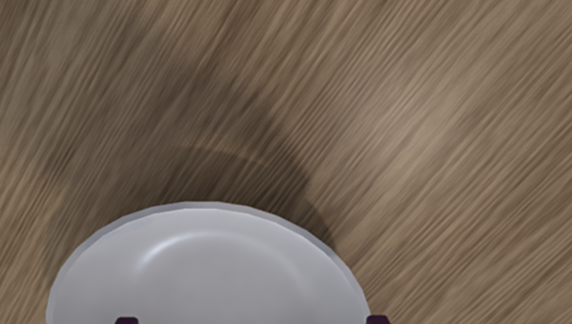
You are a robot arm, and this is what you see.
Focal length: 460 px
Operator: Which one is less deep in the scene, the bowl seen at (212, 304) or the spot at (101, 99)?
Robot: The nearer one is the spot at (101, 99).
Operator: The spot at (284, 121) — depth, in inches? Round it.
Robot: Maybe 8 inches.
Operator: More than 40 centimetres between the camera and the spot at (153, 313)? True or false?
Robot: false
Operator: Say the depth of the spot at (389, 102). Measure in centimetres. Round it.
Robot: The camera is 19 centimetres from the spot at (389, 102).
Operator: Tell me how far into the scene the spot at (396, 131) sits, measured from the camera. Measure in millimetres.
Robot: Roughly 199 millimetres from the viewpoint.
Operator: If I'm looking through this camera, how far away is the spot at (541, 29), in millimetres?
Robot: Maybe 185 millimetres.
